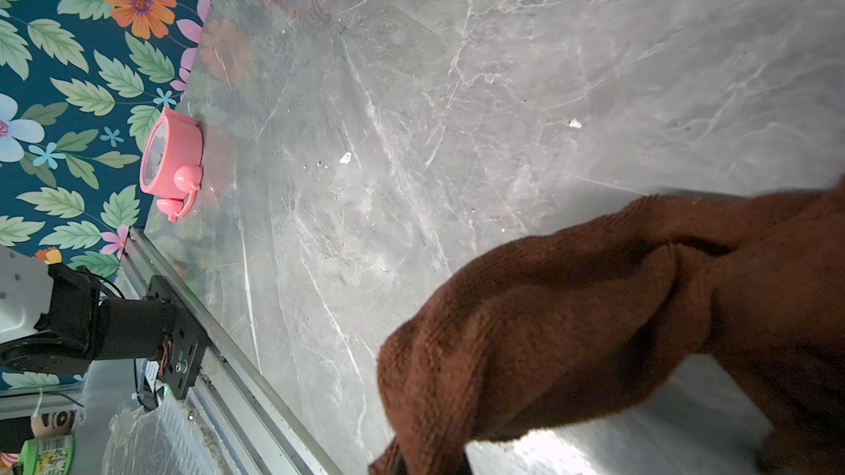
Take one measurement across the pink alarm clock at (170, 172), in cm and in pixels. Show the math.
Actual span: about 13.0 cm
Opposite edges: (161, 210), (186, 116)
Span in the image = sqrt((186 - 161)^2 + (210 - 116)^2) = 97 px
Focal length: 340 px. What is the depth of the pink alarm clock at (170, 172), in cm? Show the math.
Depth = focal length * actual span / span in the image = 340 * 13.0 / 97 = 45.6 cm
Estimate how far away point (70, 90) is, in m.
0.550
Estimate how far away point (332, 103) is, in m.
0.299
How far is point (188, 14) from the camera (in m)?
0.618
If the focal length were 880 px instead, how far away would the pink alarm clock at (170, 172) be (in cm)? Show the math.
Depth = focal length * actual span / span in the image = 880 * 13.0 / 97 = 117.9 cm
